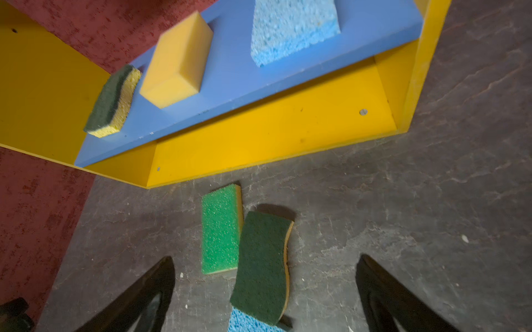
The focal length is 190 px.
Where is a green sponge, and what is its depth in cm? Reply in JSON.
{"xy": [222, 216], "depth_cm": 29.4}
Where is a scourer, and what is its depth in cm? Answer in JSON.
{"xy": [108, 116], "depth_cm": 27.0}
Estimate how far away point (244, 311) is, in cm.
22.3
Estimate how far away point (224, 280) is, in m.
0.276
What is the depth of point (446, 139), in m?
0.211
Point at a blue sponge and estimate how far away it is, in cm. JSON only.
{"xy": [292, 24], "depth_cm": 15.9}
